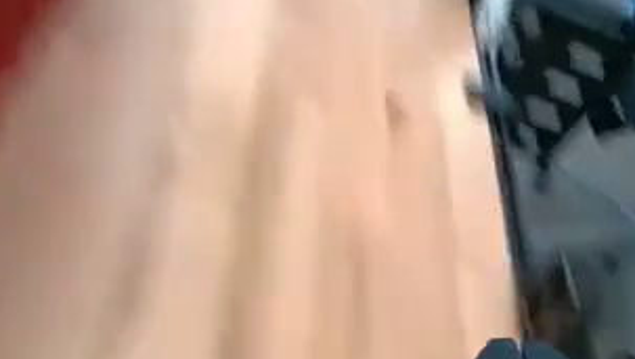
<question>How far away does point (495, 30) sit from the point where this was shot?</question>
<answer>0.65 m</answer>
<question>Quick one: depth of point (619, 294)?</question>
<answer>1.54 m</answer>
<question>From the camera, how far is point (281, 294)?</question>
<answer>0.36 m</answer>
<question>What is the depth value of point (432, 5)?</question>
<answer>0.63 m</answer>
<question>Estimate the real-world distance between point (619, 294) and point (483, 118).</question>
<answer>1.21 m</answer>
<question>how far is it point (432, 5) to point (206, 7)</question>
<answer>0.23 m</answer>
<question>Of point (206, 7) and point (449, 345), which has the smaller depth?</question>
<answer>point (449, 345)</answer>
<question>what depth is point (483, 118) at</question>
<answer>0.54 m</answer>
